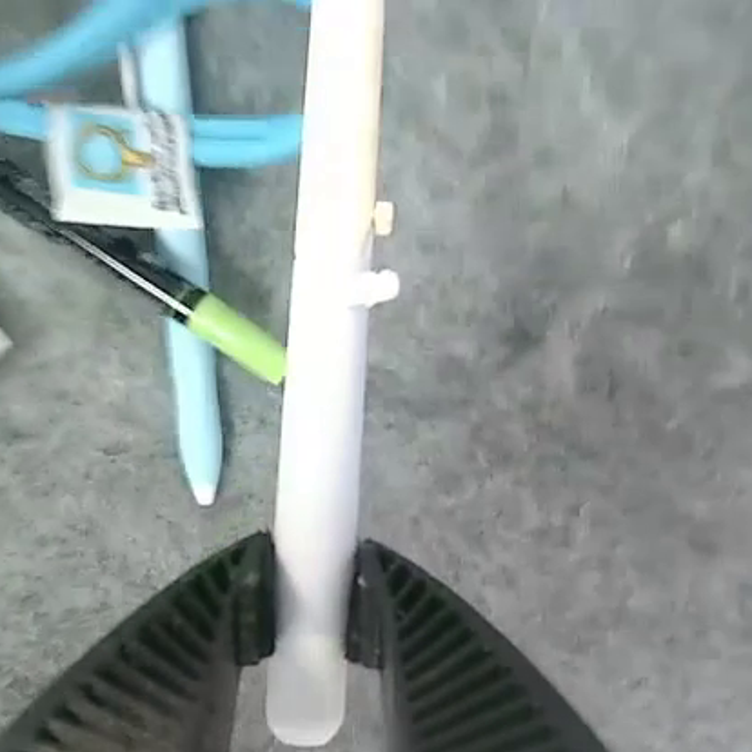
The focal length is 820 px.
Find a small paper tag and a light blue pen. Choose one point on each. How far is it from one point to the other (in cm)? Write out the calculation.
Small paper tag: at (118, 162), depth ≈ 17.5 cm
Light blue pen: at (155, 66), depth ≈ 18.8 cm
Gap in the image plane ≈ 2.7 cm
Depth gap = 18.8 − 17.5 = 1.3 cm
Total distance = √(gap in the image plane² + depth gap²) = √(2.7² + 1.3²) = 3.0 cm
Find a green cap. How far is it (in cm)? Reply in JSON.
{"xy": [215, 320], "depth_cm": 18.7}
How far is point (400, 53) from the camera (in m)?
0.196
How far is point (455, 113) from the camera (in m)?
0.200
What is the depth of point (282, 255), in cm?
20.4
